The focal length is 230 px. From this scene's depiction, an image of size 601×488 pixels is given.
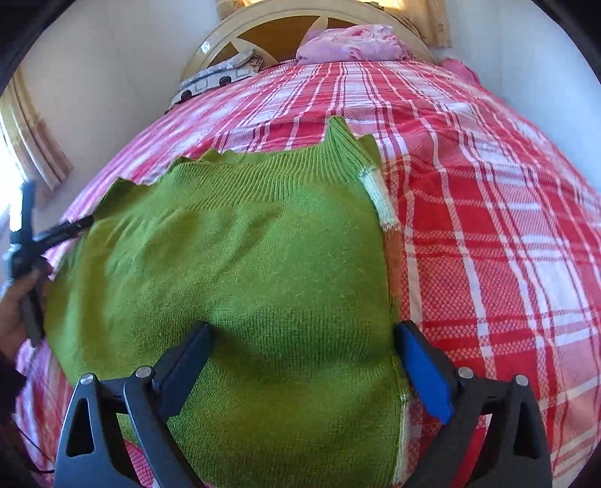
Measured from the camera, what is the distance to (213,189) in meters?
0.192

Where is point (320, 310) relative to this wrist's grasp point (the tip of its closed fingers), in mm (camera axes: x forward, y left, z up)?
(-30, -6, 14)

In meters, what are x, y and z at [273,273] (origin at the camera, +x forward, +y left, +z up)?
(0.118, 0.015, -0.007)

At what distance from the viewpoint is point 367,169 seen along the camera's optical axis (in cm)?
14.4

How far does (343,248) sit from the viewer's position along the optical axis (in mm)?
114

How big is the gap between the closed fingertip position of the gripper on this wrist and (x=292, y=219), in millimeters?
62

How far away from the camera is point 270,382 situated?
0.095 meters

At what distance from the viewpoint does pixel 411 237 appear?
14.5 centimetres

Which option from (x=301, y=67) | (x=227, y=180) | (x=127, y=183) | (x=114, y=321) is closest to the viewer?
(x=114, y=321)

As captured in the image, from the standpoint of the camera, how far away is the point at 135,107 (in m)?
1.443

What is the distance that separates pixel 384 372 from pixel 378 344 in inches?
0.53

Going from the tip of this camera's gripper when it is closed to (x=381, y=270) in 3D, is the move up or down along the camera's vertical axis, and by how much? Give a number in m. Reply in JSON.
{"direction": "up", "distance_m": 0.031}

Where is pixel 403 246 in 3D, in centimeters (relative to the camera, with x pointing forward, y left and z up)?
(14.1, -6.5, 0.8)

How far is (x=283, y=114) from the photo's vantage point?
1.087 feet

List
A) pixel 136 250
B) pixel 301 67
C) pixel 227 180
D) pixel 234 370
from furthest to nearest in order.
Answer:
1. pixel 301 67
2. pixel 227 180
3. pixel 136 250
4. pixel 234 370

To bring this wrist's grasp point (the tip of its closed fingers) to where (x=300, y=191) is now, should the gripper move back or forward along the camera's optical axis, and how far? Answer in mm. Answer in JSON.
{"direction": "forward", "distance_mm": 30}

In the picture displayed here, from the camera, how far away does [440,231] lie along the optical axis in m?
0.143

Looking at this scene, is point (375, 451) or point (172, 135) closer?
point (375, 451)

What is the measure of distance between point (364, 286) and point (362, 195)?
0.220ft

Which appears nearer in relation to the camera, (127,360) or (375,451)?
(375,451)

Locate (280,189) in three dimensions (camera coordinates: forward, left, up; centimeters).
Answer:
(16.9, 1.8, 5.2)

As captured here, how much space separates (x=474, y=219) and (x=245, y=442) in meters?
0.208

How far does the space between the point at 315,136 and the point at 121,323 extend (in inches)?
11.03

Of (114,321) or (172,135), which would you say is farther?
(172,135)

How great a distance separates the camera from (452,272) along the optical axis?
122mm

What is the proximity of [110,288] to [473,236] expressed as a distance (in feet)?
0.975

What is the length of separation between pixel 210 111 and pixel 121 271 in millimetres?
597
